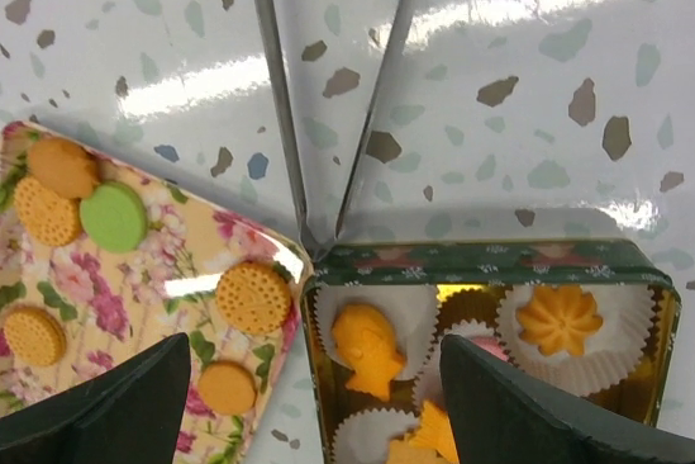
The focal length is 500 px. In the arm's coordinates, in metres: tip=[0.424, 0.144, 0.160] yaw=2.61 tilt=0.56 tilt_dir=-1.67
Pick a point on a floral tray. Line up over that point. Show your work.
Floral tray: pixel (115, 303)
Spot straight below the gripper: (382, 226)
Error right in the image ≈ -0.182 m
Error up in the image ≈ -0.065 m
Image right, in the arm's axes = (cos(yaw), sin(yaw)) = (cos(2.61), sin(2.61)) = (-0.862, 0.507)
Image up, in the arm's axes = (-sin(yaw), cos(yaw)) = (-0.507, -0.862)
Move = error right × image right + error up × image up = -0.182 × (-0.862, 0.507) + (-0.065) × (-0.507, -0.862) = (0.190, -0.036) m
Target = tip + move = (0.424, 0.144) + (0.190, -0.036) = (0.614, 0.108) m
Distance to move = √(0.190² + (-0.036)²) = 0.193 m
Already lined up (within 0.02 m)? 0.193 ≥ 0.02, so no
